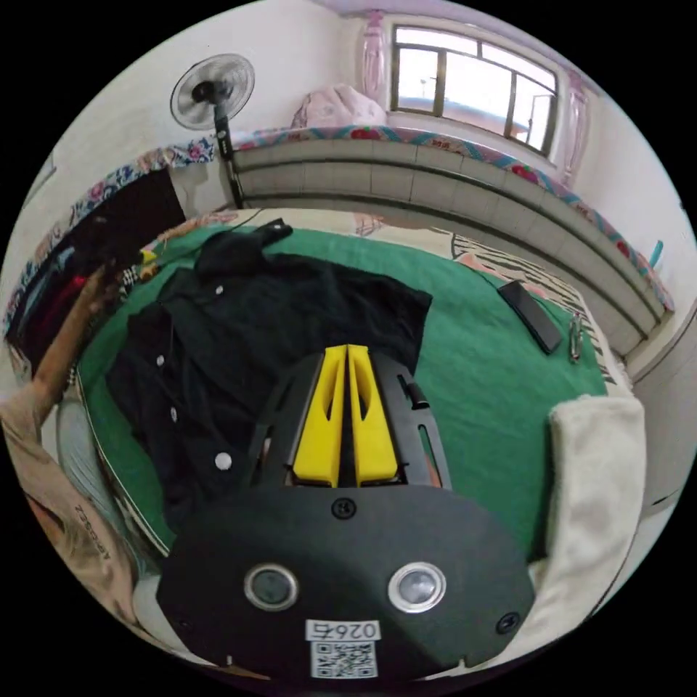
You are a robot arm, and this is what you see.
What is the distance between the camera and pixel 438,263?
[A] 633mm
[B] 431mm
[B] 431mm
How far back from the lens is pixel 516,253?
[A] 339mm
[B] 536mm
[C] 846mm
[C] 846mm
How distant is pixel 299,351 from pixel 438,263?
[A] 379mm
[B] 1177mm
[C] 553mm
[D] 807mm
[A] 379mm
From the camera's point of view, which is nearer: pixel 322,322 or pixel 321,258?
[A] pixel 322,322
[B] pixel 321,258
[A] pixel 322,322
Estimate how far from the lens pixel 299,351 is.
[A] 210mm
[B] 302mm
[B] 302mm
Can you measure pixel 322,322 to pixel 321,258?
[A] 331mm
[B] 205mm
[C] 127mm
[B] 205mm
